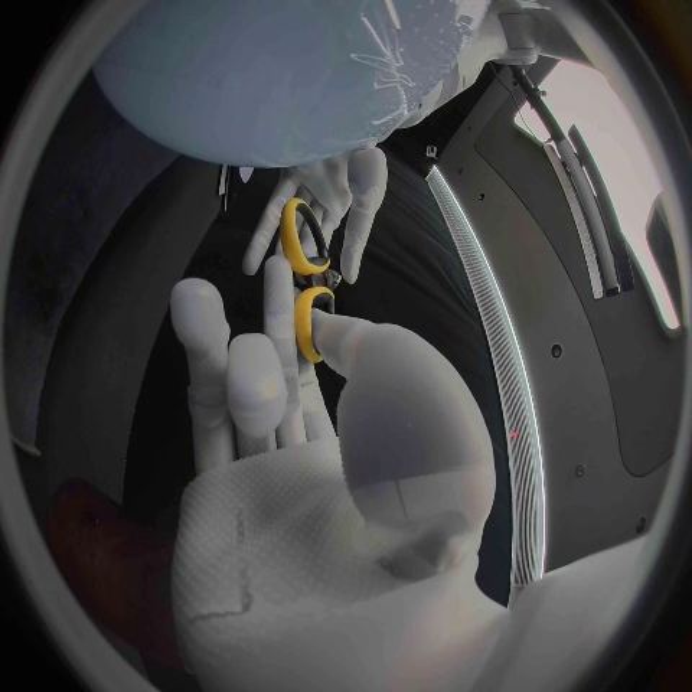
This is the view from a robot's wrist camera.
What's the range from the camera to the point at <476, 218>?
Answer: 1.49 m.
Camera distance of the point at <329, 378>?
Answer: 0.56 m.
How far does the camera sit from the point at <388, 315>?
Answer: 0.83 m.
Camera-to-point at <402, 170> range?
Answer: 1.72 m.
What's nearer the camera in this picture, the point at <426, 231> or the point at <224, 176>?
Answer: The point at <224, 176>.
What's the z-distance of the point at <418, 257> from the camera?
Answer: 1.15 m.
